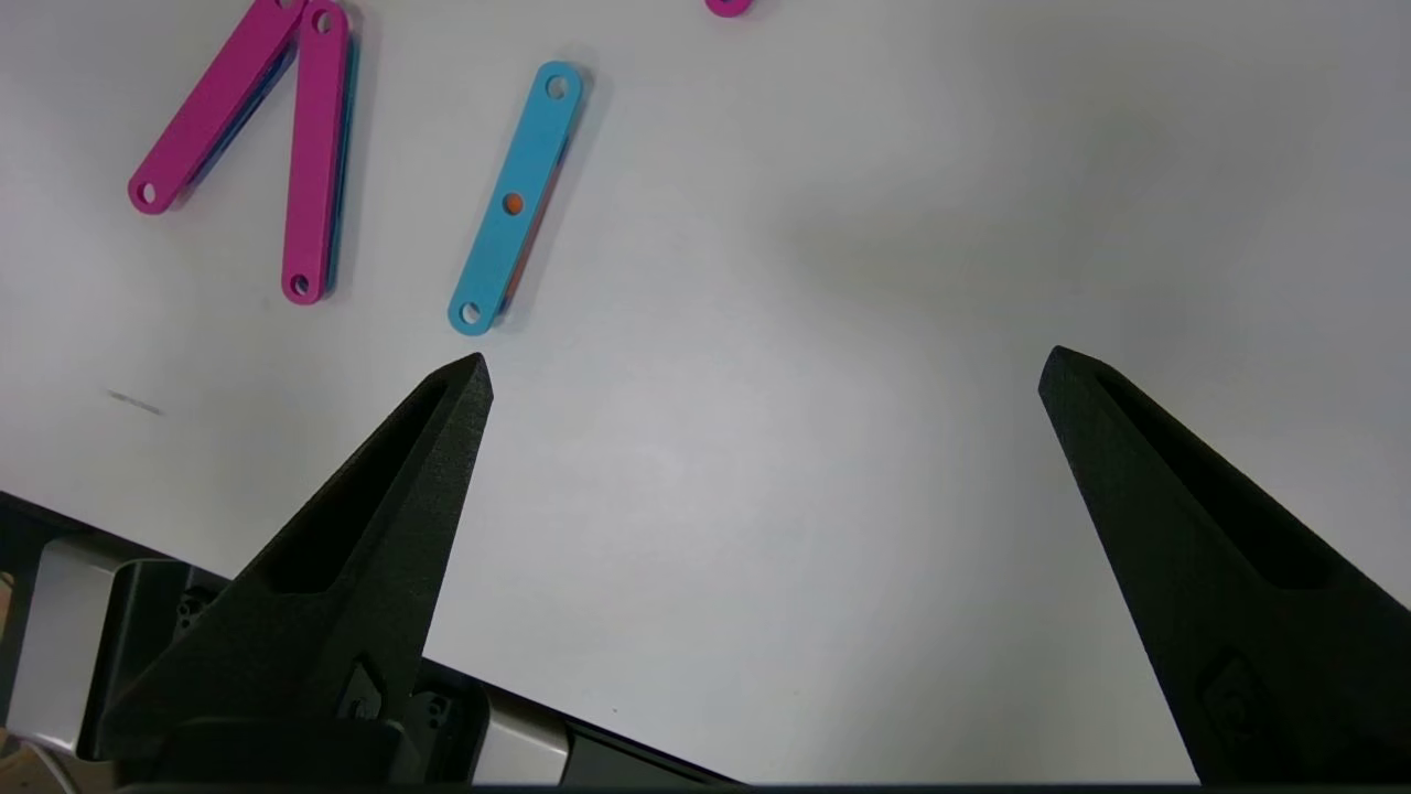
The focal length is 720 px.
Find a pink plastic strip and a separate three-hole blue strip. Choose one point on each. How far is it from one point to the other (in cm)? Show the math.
Pink plastic strip: at (257, 42), depth ~ 30.8 cm
Separate three-hole blue strip: at (556, 95), depth ~ 29.7 cm
Gap in the image plane ~ 13.5 cm
Depth gap = 30.8 - 29.7 = 1.1 cm
Total distance = sqrt(gap in the image plane**2 + depth gap**2) = sqrt(13.5**2 + 1.1**2) = 13.5 cm
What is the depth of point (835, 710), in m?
0.325
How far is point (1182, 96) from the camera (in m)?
0.269
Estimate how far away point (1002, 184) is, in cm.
28.2
